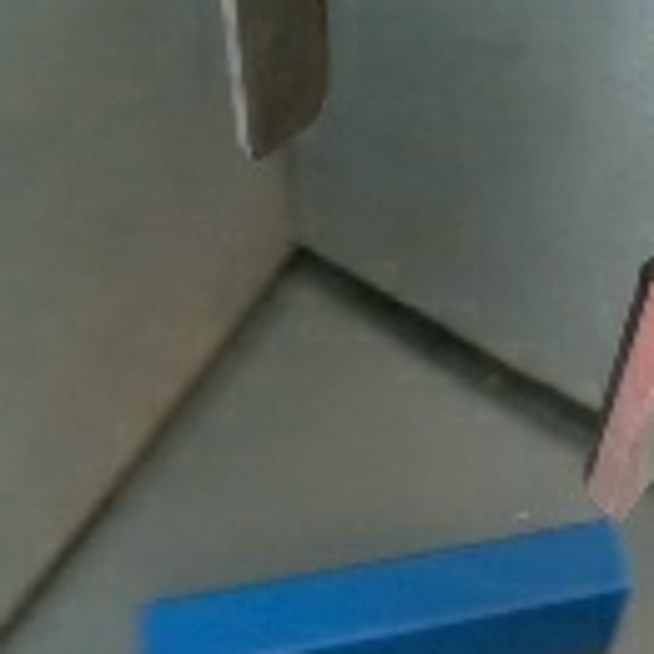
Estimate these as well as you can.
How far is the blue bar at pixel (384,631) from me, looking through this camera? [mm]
Estimated at 228mm.
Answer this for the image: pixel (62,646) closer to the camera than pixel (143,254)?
Yes.
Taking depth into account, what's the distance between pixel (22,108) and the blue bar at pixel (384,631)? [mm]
About 189mm apart.
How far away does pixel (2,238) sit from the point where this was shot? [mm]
The camera is 284mm from pixel (2,238).
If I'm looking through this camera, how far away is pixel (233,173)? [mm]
It's 343mm away.
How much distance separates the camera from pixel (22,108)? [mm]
294mm.
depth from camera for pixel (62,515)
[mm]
The depth is 284mm.
